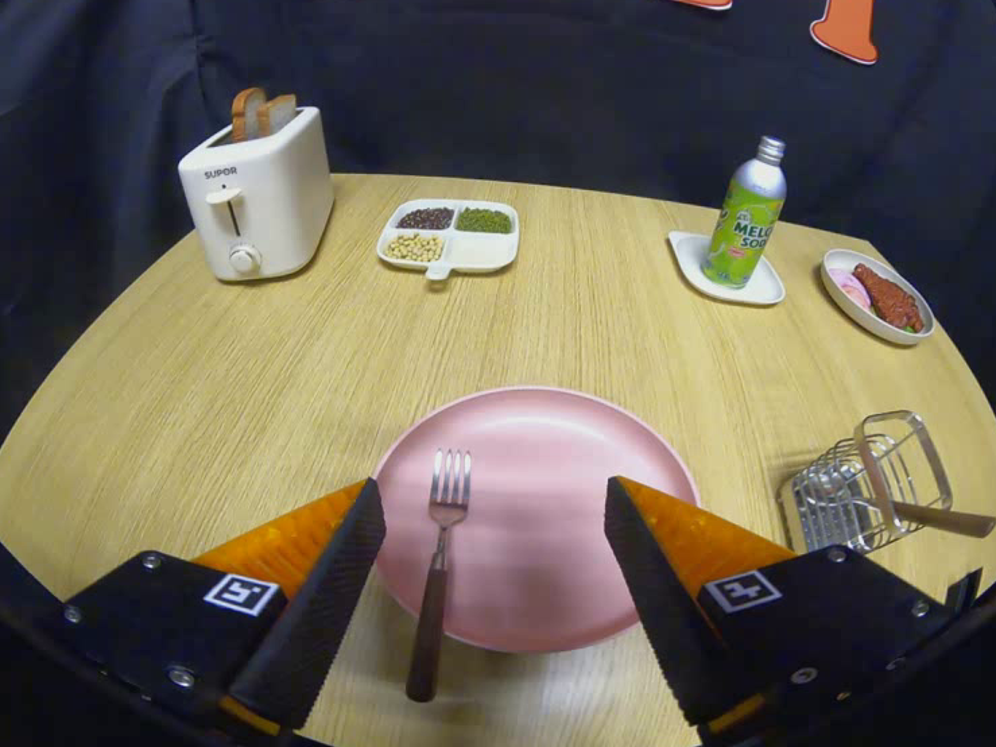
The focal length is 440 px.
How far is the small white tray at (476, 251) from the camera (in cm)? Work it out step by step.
Actual size ≈ 15.7 cm
Edges: (379, 239), (518, 239)
Apparent size = 518 - 379 = 139 px
Distance = focal length · actual size / apparent size = 440 · 15.7 / 139 = 49.7 cm
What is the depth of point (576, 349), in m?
0.373
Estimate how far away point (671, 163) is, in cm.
67.2
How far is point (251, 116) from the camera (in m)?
0.388
